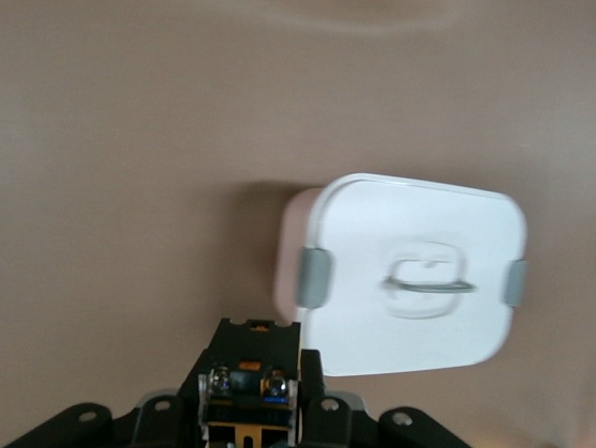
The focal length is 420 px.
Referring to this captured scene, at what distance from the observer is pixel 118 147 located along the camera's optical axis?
0.492 meters

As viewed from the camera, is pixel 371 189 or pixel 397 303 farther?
pixel 397 303

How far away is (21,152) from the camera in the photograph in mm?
452

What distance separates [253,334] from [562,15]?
889mm

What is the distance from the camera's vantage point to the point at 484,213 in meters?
0.539

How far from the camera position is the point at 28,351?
479 mm

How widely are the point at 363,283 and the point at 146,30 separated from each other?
393mm

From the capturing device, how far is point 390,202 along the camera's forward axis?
0.476m

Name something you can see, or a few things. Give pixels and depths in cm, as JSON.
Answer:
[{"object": "box", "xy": [409, 273], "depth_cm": 50.2}]

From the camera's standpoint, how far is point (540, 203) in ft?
2.638

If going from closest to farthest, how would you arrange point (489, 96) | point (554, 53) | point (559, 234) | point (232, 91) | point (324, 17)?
1. point (232, 91)
2. point (324, 17)
3. point (489, 96)
4. point (554, 53)
5. point (559, 234)

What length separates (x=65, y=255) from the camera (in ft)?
1.585

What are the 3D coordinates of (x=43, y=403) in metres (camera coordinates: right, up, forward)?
(-0.315, -0.222, 0.493)

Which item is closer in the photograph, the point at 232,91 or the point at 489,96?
the point at 232,91

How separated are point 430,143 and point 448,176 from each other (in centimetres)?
6.7

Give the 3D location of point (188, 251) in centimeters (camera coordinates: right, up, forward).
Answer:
(-14.5, -3.7, 54.2)

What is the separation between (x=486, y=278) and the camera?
0.555 m

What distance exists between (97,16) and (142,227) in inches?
9.78
